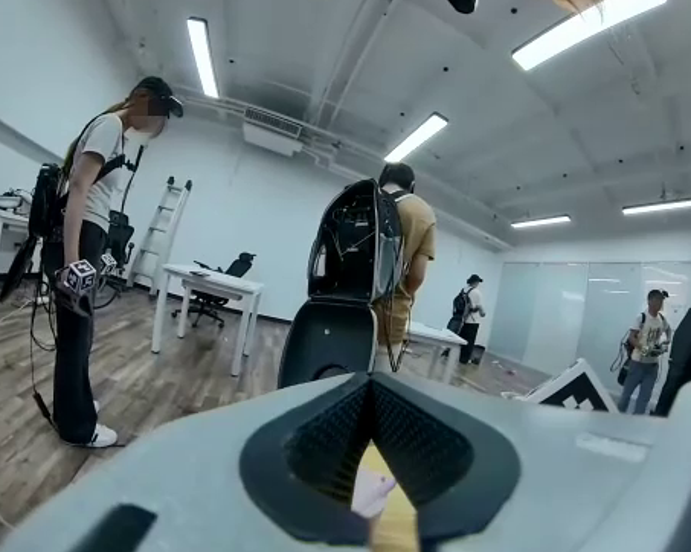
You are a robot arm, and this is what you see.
- Is point (340, 66) or point (218, 249) the nearer one?
- In this photo, of point (340, 66) and point (218, 249), the one closer to the camera is point (340, 66).
- Work out how far point (453, 209) is from point (340, 66). In feet, please.
- The distance separating point (453, 209) and point (340, 66) is roughly 11.3 feet.
- what is distance between point (455, 131) and point (255, 279)
In feet, please.
- A straight line from point (455, 131) to point (255, 279) would be 12.8 feet long.
- How far back from the lens is point (453, 209)? In feet, please.
- The range from the camera to point (453, 209) is 14.4 feet.
- How far back from the lens is point (389, 99)? In feet, please.
- In camera coordinates, point (389, 99) has a depth of 8.7 feet.
- From where this photo was taken, how far away is point (255, 279)? In feet, please.
- The z-distance from the camera to point (255, 279) is 11.9 feet.
- Distance, point (276, 333) to point (218, 249)? In feet, please.
- The actual distance between point (276, 333) and point (218, 249) is close to 5.3 feet.
